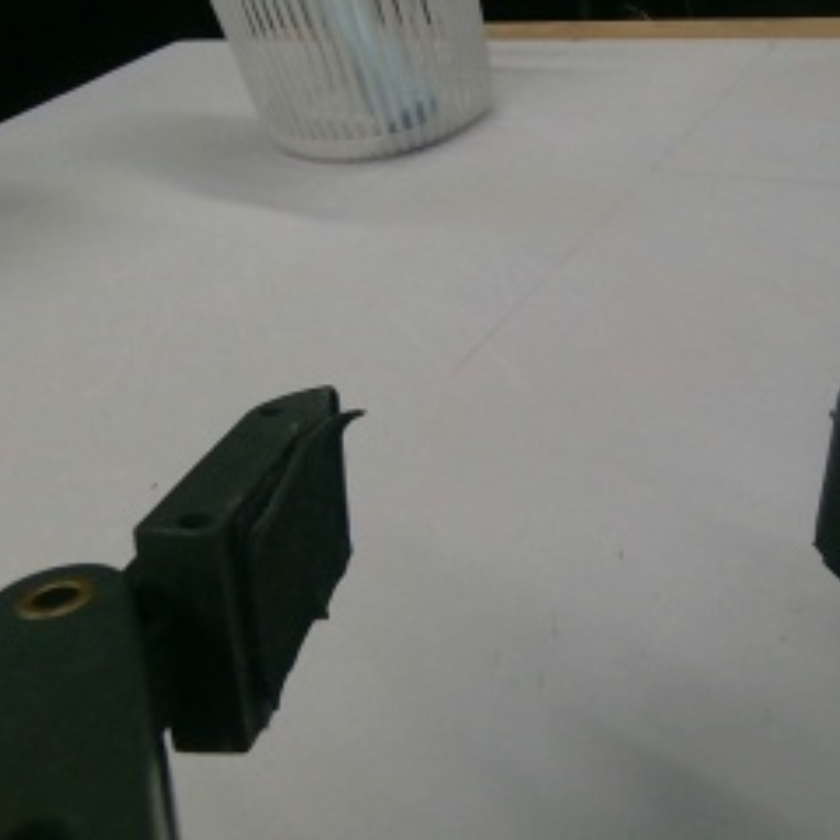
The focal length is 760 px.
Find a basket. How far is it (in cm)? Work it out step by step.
Pixel: (358, 71)
Endpoints: (243, 80), (491, 80)
Apparent size = 491 − 243 = 248 px
Actual size ≈ 11.7 cm
Distance from the camera = focal length × actual size ÷ apparent size = 760 × 11.7 ÷ 248 = 35.9 cm
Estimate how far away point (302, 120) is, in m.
0.351
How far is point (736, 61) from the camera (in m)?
0.372
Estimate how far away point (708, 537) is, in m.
0.164
